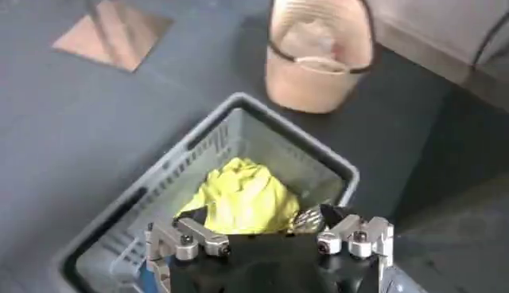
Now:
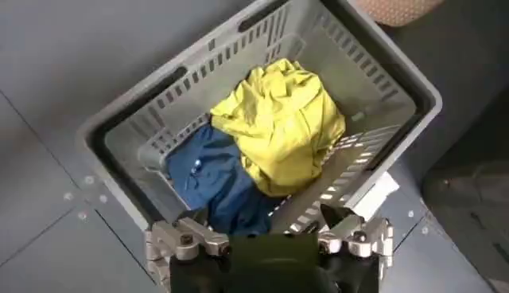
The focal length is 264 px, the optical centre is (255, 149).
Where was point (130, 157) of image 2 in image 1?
[102, 275]
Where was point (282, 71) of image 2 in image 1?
[235, 169]
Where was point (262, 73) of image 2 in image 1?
[218, 174]
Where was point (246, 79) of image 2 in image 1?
[204, 182]
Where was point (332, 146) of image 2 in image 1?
[292, 224]
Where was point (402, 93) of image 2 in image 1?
[329, 172]
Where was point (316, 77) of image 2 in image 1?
[264, 168]
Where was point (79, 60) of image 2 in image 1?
[56, 191]
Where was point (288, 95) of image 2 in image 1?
[241, 189]
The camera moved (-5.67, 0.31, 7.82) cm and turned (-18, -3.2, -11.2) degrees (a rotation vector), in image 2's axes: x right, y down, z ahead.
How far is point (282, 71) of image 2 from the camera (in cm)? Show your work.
Match in image 1: (235, 169)
Lens distortion: small
Corrected for the turn = (235, 169) rotated by (18, 3.2, 11.2) degrees = (254, 82)
Parallax in x = 254 - 282 = -28 px
Pixels from centre = 254 - 255 = -1 px
Depth = (focal length × move right - pixels from centre × move ahead) / parallax = (264 × (-5.67) - (-1) × 7.82) / (-28) = (-1496.88 - (-7.82)) / (-28) = -1489.06 / (-28) = 53.2 cm
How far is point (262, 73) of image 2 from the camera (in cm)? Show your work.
Match in image 1: (218, 174)
Lens distortion: small
Corrected for the turn = (218, 174) rotated by (18, 3.2, 11.2) degrees = (236, 84)
Parallax in x = 236 - 262 = -26 px
Pixels from centre = 236 - 255 = -19 px
Depth = (focal length × move right - pixels from centre × move ahead) / parallax = (264 × (-5.67) - (-19) × 7.82) / (-26) = (-1496.88 - (-148.58)) / (-26) = -1348.3 / (-26) = 51.9 cm
